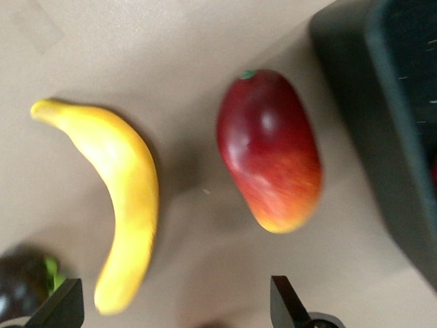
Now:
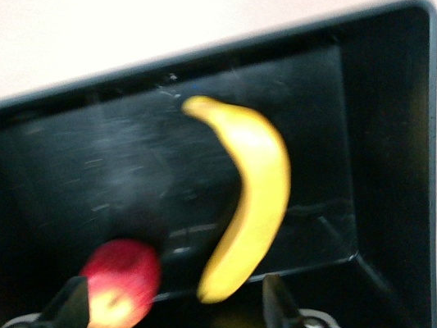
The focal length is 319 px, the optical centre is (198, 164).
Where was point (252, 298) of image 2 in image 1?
out of view
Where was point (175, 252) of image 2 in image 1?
out of view
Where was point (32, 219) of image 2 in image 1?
[358, 140]
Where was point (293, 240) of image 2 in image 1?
out of view
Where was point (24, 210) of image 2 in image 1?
[354, 129]
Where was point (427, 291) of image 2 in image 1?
out of view
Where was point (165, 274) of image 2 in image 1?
out of view
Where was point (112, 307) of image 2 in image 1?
out of view
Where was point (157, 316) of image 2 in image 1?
out of view
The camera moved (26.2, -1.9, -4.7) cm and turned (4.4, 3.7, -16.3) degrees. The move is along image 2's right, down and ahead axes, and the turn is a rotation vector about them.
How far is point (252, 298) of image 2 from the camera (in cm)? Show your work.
Same point in image 1: out of view, so can't triangulate
Depth ≈ 30.6 cm
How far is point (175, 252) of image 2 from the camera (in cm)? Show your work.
Same point in image 1: out of view, so can't triangulate
Depth ≈ 31.8 cm
